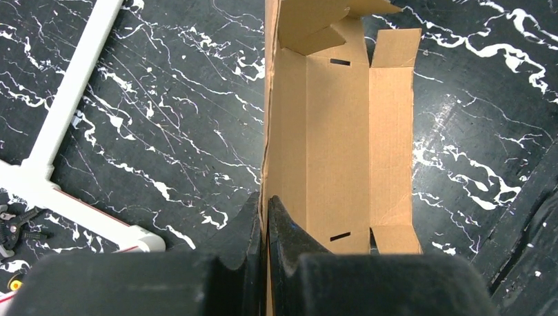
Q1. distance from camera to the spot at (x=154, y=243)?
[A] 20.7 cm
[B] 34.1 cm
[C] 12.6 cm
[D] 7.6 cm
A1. B

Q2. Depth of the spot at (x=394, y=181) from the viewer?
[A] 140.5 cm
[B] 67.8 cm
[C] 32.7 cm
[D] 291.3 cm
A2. C

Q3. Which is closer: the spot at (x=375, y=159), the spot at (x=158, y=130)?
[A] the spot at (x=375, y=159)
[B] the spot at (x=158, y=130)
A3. A

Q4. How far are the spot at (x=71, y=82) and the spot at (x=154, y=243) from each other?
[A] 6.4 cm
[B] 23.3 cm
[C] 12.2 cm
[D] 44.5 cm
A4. B

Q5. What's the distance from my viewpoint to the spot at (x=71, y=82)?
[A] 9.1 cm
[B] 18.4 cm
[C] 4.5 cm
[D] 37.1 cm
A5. D

